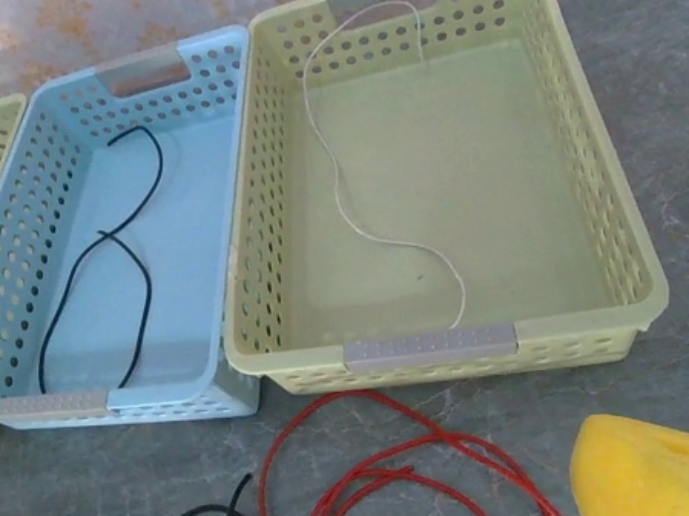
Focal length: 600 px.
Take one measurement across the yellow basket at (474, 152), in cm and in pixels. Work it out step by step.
Physical size ≈ 20.9 cm
Edge pixels: (239, 185), (612, 145)
Size in pixels = sqrt((612 - 239)^2 + (185 - 145)^2) = 375 px
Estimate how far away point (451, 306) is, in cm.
36.9
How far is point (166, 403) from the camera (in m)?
0.31
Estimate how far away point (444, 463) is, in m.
0.33
